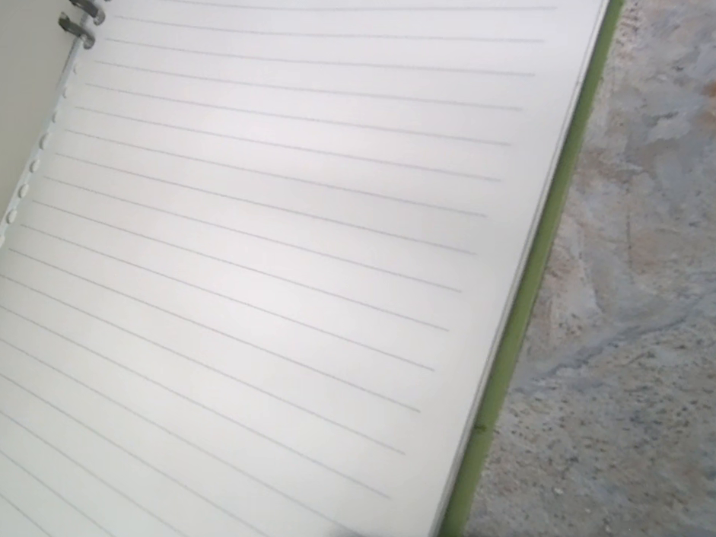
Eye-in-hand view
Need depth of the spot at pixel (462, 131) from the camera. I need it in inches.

5.4 inches

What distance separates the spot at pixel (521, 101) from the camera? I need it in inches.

5.3 inches

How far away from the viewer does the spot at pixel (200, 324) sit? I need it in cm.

13.4 centimetres

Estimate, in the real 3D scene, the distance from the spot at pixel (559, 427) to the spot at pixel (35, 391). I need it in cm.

14.3 centimetres

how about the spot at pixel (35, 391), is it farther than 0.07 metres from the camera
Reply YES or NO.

YES

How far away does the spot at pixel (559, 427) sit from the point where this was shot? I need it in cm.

10.8 centimetres

